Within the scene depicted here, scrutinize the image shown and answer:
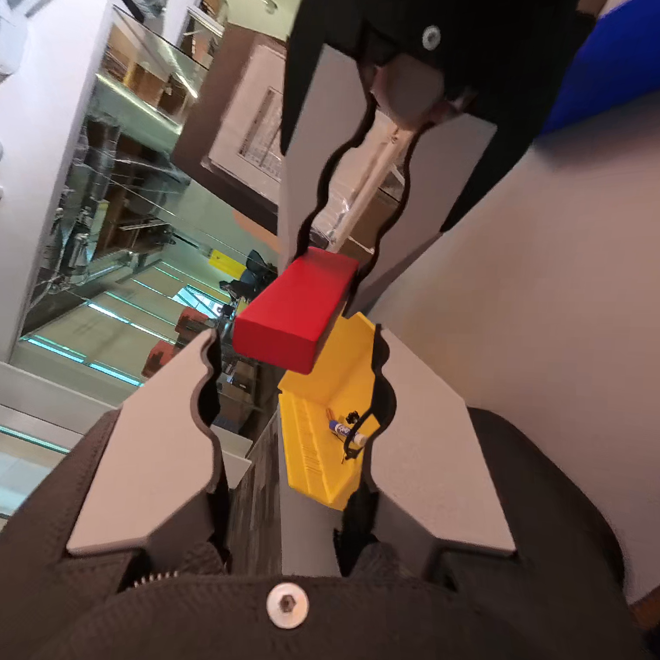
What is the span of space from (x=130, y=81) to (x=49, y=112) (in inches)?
87.92

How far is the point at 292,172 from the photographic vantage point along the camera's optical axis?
0.161 meters

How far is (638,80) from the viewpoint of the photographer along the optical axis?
39.1 cm

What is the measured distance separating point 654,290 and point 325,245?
0.494m

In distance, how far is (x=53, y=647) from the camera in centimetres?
4.0

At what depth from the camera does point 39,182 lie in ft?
8.232

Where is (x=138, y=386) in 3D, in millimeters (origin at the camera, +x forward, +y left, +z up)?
(4244, 2470, -723)

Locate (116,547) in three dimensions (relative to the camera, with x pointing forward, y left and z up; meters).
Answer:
(0.055, 0.037, -0.038)

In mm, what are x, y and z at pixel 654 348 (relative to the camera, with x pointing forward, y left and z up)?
(268, -225, -15)

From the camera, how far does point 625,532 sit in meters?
0.223

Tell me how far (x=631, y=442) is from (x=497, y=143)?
225mm

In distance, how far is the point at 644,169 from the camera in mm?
358

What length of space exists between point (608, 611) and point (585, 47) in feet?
1.600

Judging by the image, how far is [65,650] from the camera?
0.039 metres

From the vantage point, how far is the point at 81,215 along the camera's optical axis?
12.980 ft

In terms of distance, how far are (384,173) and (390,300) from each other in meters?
0.224

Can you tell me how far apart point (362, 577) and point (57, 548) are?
5.2 cm

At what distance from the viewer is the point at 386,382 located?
101 mm
